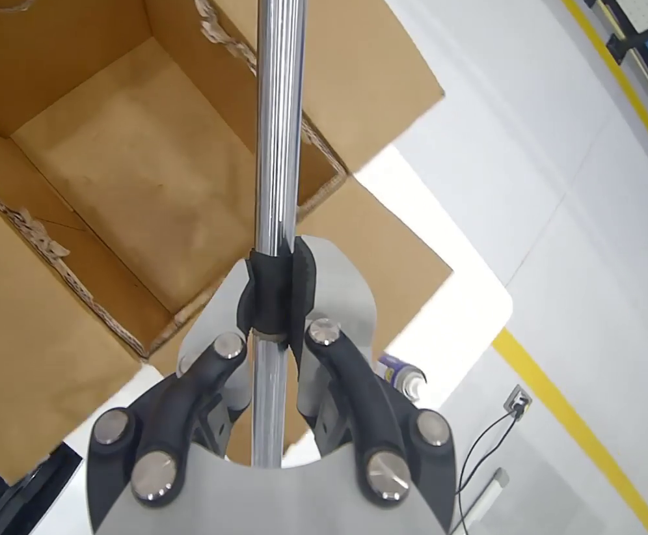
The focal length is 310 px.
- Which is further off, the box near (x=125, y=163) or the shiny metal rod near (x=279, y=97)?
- The box.
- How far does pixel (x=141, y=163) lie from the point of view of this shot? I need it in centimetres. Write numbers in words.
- Thirty-six centimetres.
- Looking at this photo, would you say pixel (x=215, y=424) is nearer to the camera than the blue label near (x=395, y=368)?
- Yes.
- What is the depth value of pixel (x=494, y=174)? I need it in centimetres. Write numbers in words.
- One hundred forty-three centimetres.
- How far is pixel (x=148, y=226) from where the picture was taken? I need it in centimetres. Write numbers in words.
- Thirty-six centimetres.
